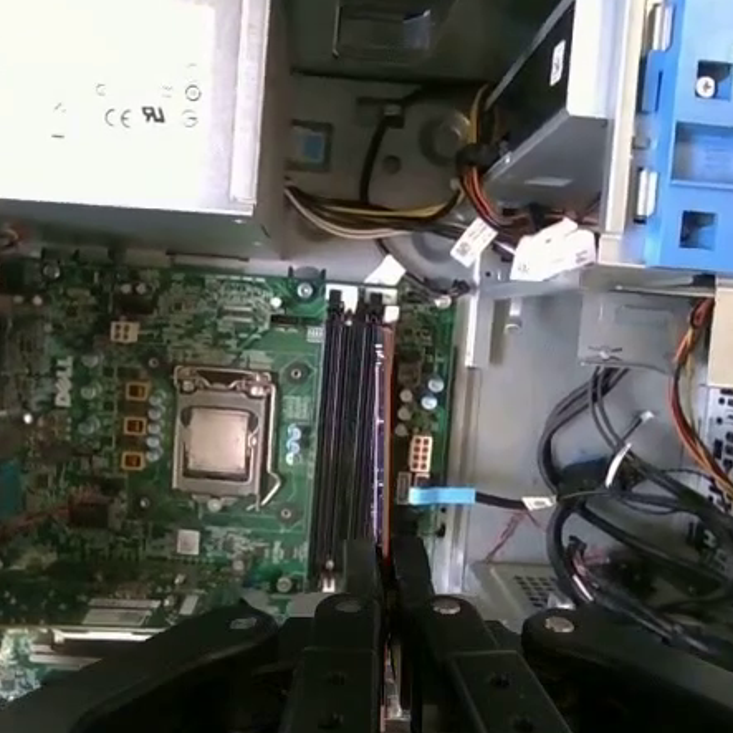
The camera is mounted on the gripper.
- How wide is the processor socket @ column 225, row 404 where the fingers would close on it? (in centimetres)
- 5.0 centimetres.
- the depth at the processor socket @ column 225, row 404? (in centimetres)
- 33.9 centimetres.
